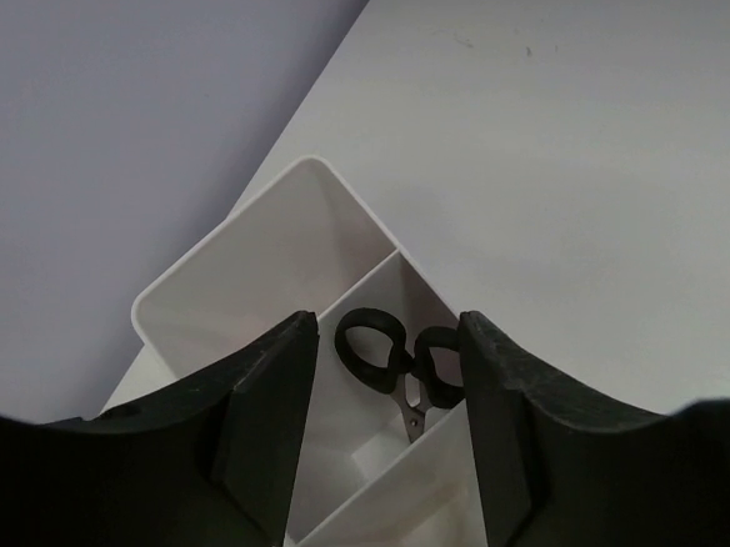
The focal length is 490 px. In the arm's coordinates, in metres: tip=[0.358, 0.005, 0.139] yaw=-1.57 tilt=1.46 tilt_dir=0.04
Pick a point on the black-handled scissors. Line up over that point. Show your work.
Black-handled scissors: at (388, 380)
Going straight down, the gripper lands at: (413, 349)
Offset right in the image ≈ -0.016 m
Offset up in the image ≈ -0.004 m
Image right, in the arm's axes = (cos(yaw), sin(yaw)) = (cos(-1.57), sin(-1.57)) = (0.001, -1.000)
Image up, in the arm's axes = (-sin(yaw), cos(yaw)) = (1.000, 0.001)
Move = offset right * image right + offset up * image up = -0.016 * (0.001, -1.000) + (-0.004) * (1.000, 0.001) = (-0.004, 0.016) m
New position = tip + move = (0.358, 0.005) + (-0.004, 0.016) = (0.354, 0.021) m
Distance to move = sqrt((-0.004)^2 + 0.016^2) = 0.016 m
Lined up already (within 0.02 m)? 0.016 < 0.02, so yes
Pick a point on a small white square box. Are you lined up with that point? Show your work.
Small white square box: at (304, 246)
Going straight down, the gripper lands at: (413, 349)
Offset right in the image ≈ -0.049 m
Offset up in the image ≈ 0.053 m
Image right, in the arm's axes = (cos(yaw), sin(yaw)) = (cos(-1.57), sin(-1.57)) = (0.001, -1.000)
Image up, in the arm's axes = (-sin(yaw), cos(yaw)) = (1.000, 0.001)
Move = offset right * image right + offset up * image up = -0.049 * (0.001, -1.000) + 0.053 * (1.000, 0.001) = (0.053, 0.049) m
New position = tip + move = (0.358, 0.005) + (0.053, 0.049) = (0.411, 0.054) m
Distance to move = sqrt(0.053^2 + 0.049^2) = 0.072 m
Lined up (within 0.02 m)? 0.072 >= 0.02, so no
